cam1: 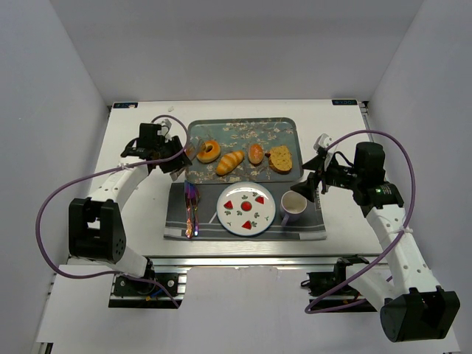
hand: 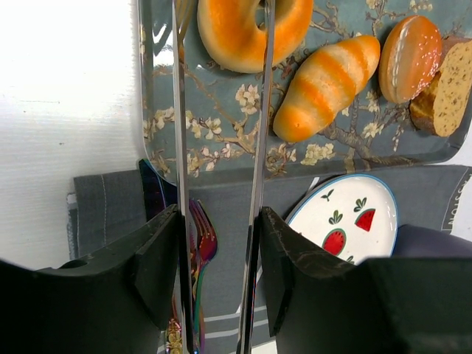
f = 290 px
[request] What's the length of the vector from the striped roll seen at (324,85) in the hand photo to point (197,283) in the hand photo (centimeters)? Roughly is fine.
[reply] Roughly 22 cm in a straight line.
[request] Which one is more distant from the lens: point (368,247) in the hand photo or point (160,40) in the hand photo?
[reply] point (368,247) in the hand photo
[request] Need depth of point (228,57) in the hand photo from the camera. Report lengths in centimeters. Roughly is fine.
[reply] Close to 21 cm.
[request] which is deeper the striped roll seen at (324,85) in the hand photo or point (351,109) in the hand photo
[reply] Point (351,109) in the hand photo, by depth.
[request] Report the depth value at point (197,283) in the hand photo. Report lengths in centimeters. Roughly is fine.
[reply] Point (197,283) in the hand photo sits about 28 cm away.
